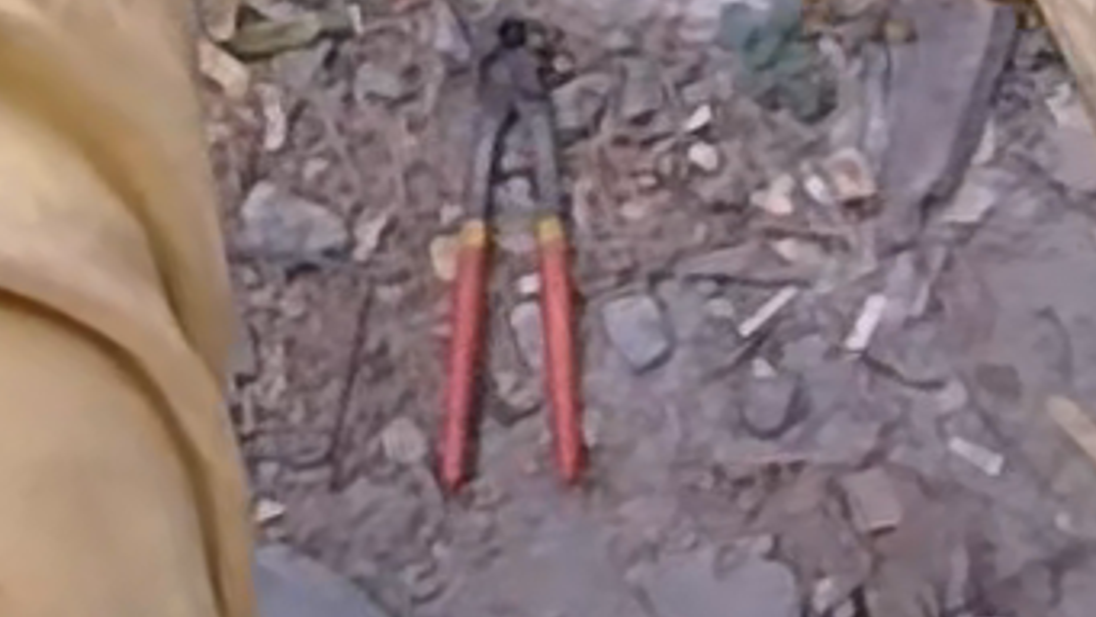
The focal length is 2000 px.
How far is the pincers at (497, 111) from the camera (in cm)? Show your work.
Edge pixels: (515, 20), (447, 489)
Actual size ~ 22.1 cm
Size in pixels = sqrt((515 - 447)**2 + (489 - 20)**2) = 474 px
Distance from the camera = focal length * actual size / size in pixels = 2000 * 22.1 / 474 = 93.2 cm
